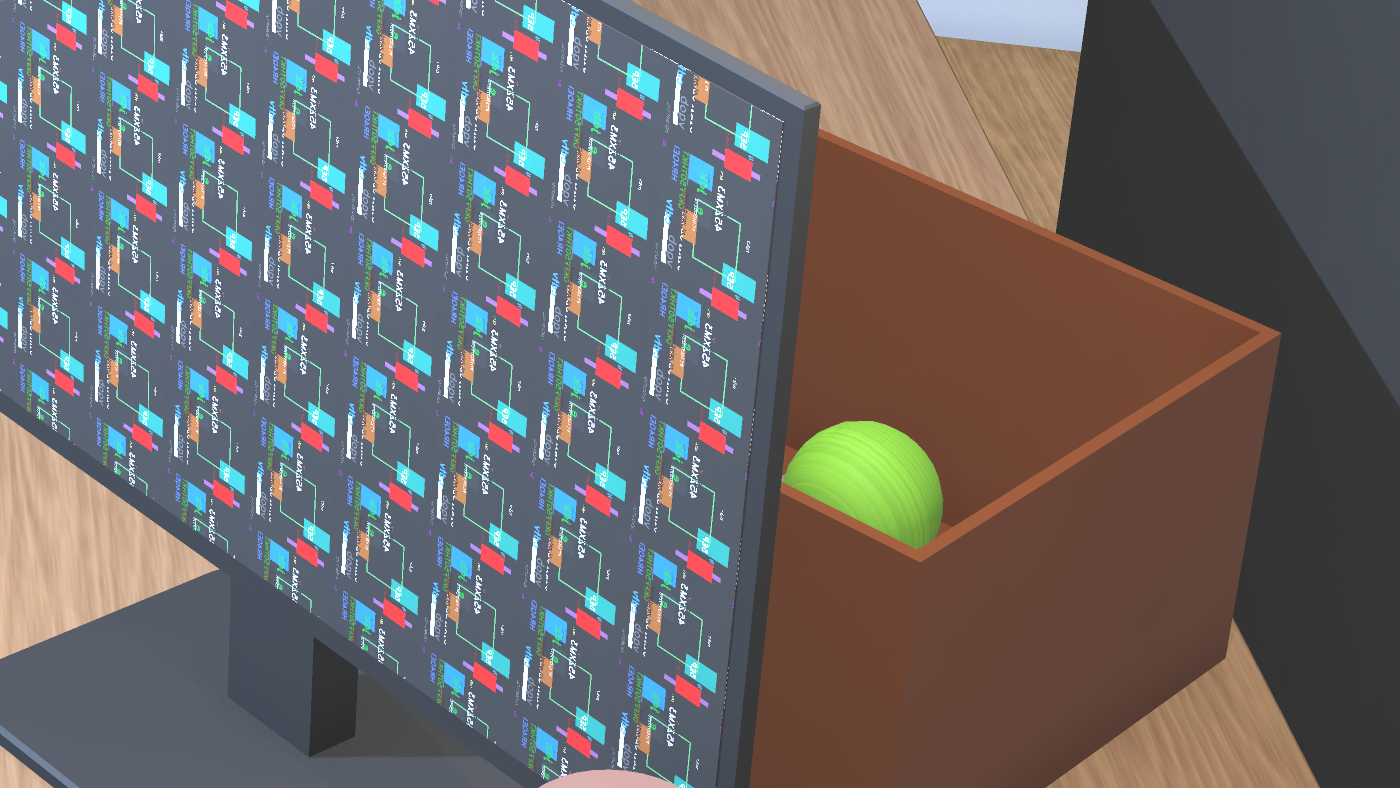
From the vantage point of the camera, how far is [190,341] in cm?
176.3

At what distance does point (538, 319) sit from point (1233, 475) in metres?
0.42

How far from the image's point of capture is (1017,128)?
4414mm

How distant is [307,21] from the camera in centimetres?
163.6

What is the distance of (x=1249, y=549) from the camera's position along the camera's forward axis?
2.71 meters

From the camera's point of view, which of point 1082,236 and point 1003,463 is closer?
point 1003,463

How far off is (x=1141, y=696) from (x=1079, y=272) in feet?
0.62

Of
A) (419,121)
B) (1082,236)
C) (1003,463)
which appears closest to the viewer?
(419,121)

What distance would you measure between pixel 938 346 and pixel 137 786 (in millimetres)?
436

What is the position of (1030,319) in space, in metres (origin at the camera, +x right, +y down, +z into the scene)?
(0.149, -0.033, 1.944)

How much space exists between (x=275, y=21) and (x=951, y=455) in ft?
1.58

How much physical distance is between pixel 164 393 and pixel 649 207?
0.34 m

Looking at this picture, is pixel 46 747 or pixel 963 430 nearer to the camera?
pixel 46 747

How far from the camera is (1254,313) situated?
2688mm

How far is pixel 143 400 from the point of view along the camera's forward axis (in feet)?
5.92

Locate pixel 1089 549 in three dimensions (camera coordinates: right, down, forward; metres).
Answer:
(0.162, 0.065, 1.798)

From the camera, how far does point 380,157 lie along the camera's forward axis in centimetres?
162.8

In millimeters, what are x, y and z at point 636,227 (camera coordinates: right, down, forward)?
(-22, -59, 1529)

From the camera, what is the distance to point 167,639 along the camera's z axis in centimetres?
187.9

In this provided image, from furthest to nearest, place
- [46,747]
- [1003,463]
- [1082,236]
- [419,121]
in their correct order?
[1082,236] → [1003,463] → [46,747] → [419,121]

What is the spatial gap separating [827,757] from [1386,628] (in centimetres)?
79.4

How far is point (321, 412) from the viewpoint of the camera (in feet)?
5.61

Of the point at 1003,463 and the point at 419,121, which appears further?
the point at 1003,463
